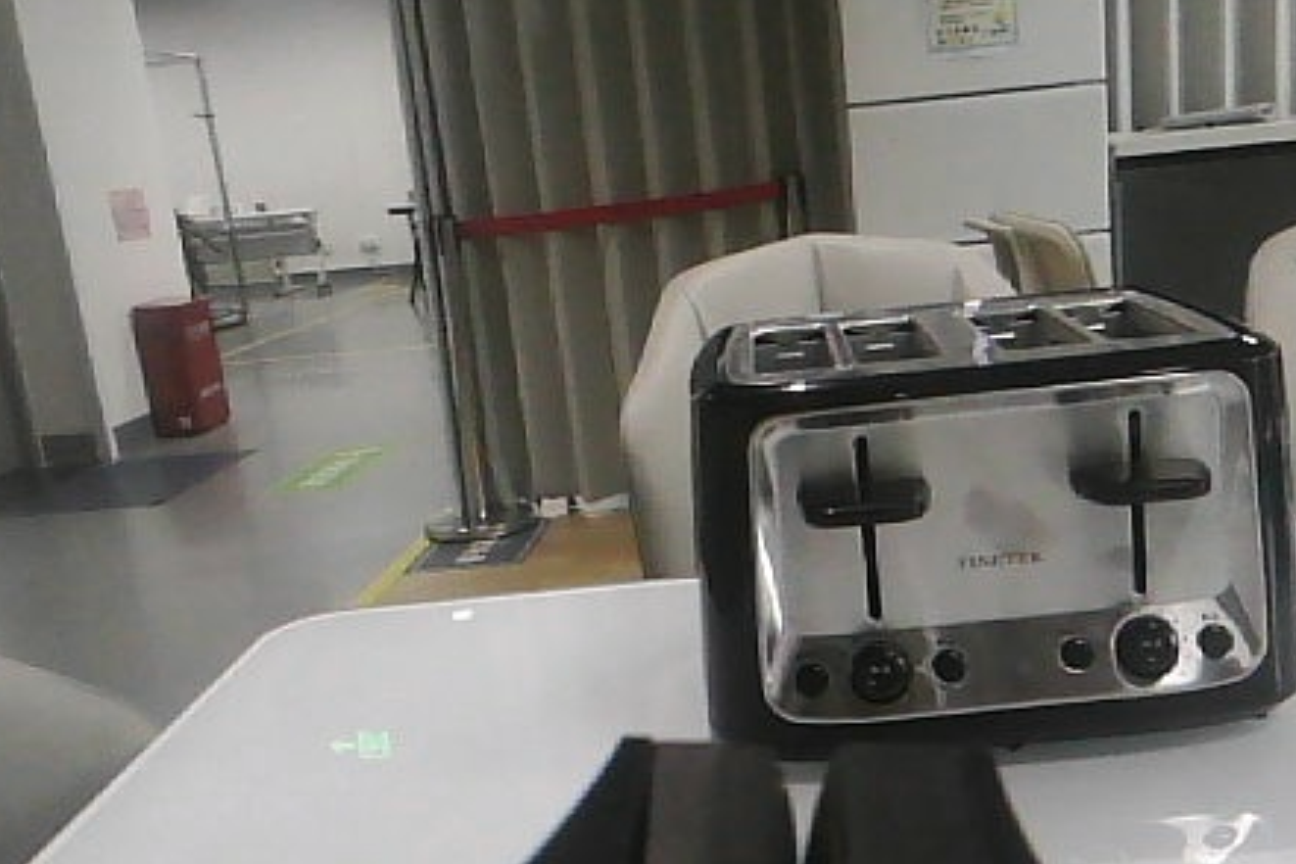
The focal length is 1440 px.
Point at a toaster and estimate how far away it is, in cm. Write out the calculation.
Pixel: (997, 530)
Endpoints: (693, 545), (1288, 495)
Apparent span = sqrt((1288 - 693)^2 + (545 - 495)^2) = 597 px
Real span ≈ 24.8 cm
Depth = focal length * real span / apparent span = 1440 * 24.8 / 597 = 59.8 cm
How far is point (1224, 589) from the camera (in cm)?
60.4
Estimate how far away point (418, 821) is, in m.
0.611
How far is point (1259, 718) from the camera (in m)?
0.632
